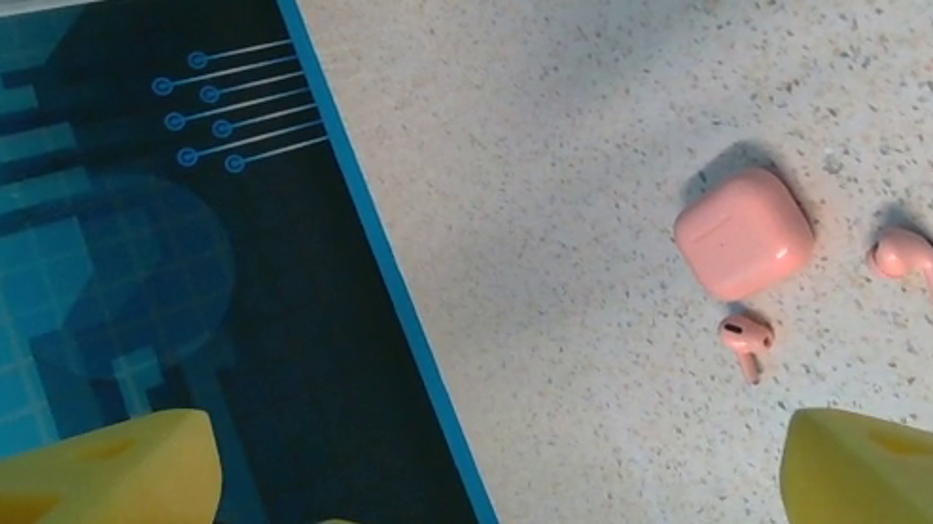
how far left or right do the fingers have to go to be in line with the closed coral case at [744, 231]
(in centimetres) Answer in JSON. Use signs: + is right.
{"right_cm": 9.7}
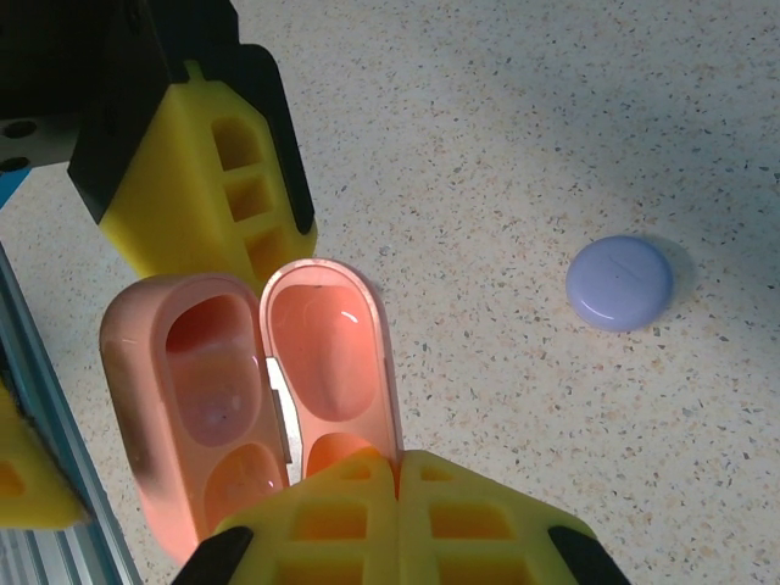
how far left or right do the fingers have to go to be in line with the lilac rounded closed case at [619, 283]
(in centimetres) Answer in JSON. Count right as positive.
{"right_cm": 11.0}
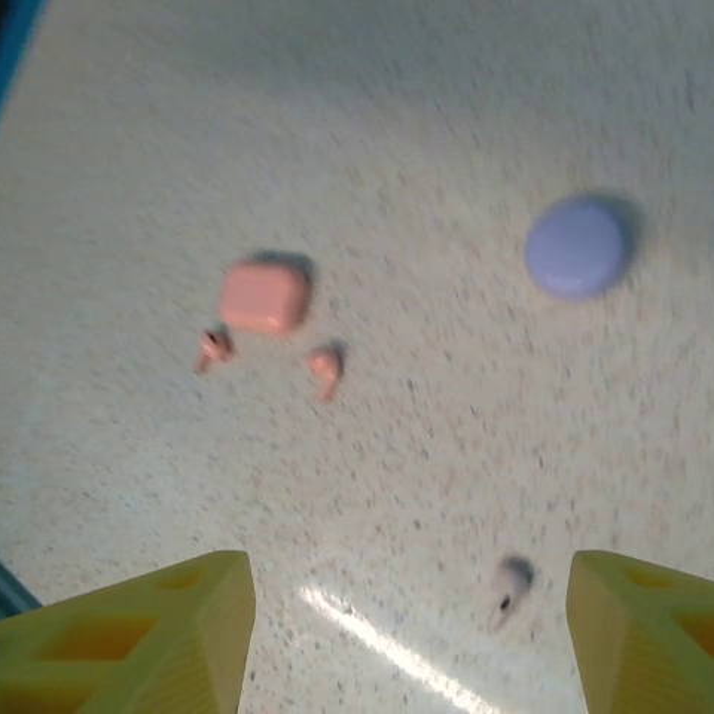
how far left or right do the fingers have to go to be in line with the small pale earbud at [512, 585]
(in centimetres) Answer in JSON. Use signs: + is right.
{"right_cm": 5.2}
